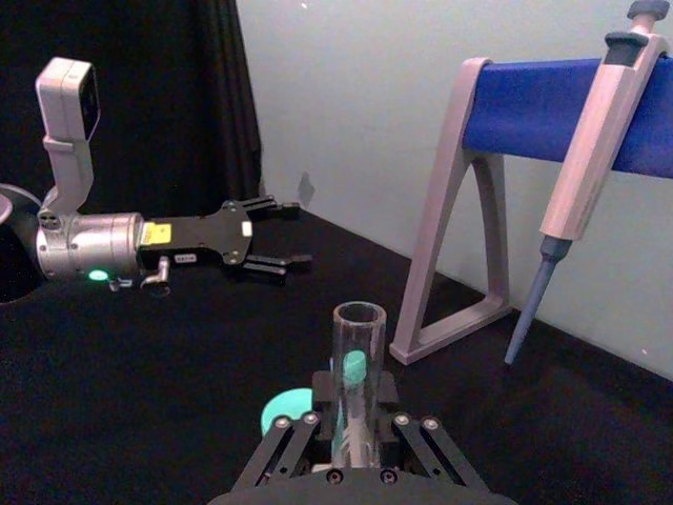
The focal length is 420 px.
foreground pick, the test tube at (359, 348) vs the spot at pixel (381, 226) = test tube at (359, 348)
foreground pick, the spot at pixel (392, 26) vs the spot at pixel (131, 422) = spot at pixel (131, 422)
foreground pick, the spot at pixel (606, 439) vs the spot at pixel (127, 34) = spot at pixel (606, 439)
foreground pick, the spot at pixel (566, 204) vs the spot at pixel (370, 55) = spot at pixel (566, 204)
